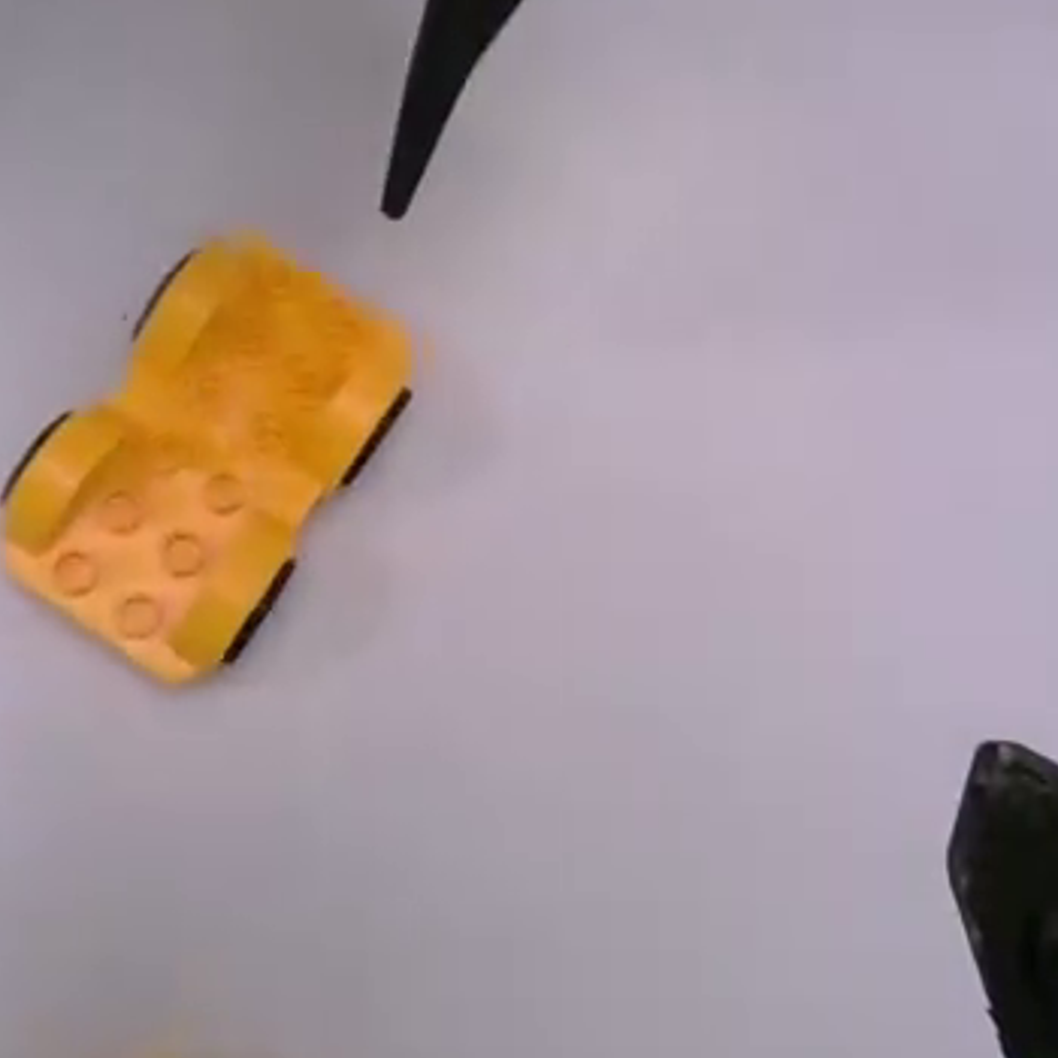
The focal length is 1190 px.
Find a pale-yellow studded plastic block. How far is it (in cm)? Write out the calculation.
Pixel: (164, 503)
Opposite edges: (85, 624), (324, 278)
Span in pixels = sqrt((324 - 85)^2 + (624 - 278)^2) = 421 px
Physical span: about 9.3 cm
Depth = focal length * physical span / span in pixels = 1190 * 9.3 / 421 = 26.3 cm
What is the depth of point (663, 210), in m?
0.322
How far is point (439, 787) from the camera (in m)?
0.266
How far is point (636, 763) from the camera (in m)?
0.276
